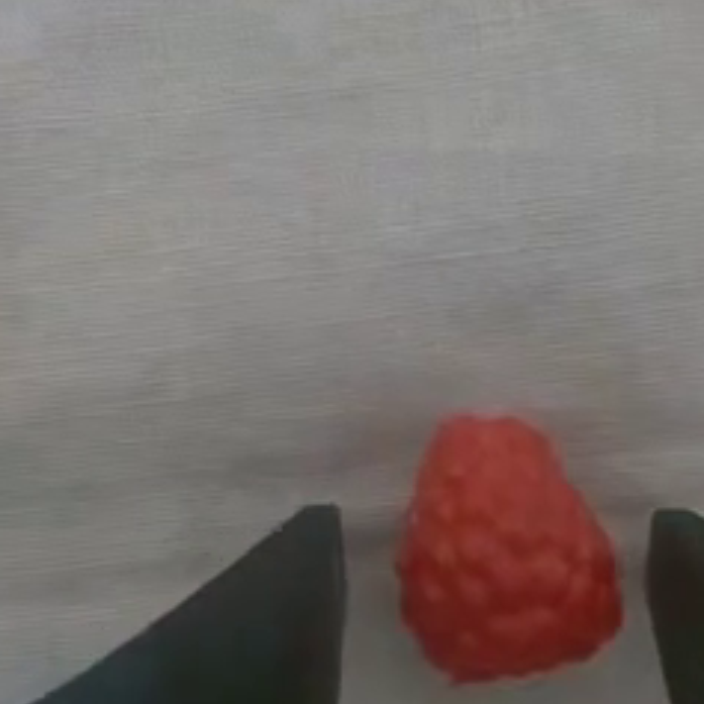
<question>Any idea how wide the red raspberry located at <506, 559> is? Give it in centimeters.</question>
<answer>2.1 cm</answer>
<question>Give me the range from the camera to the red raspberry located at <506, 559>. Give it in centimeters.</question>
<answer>9.5 cm</answer>
